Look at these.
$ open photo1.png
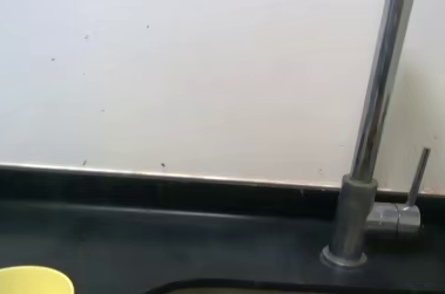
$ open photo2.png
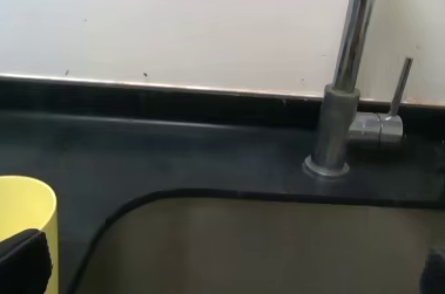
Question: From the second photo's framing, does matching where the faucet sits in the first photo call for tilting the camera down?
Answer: no

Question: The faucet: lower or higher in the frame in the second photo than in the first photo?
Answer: higher

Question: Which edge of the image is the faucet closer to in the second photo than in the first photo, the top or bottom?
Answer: top

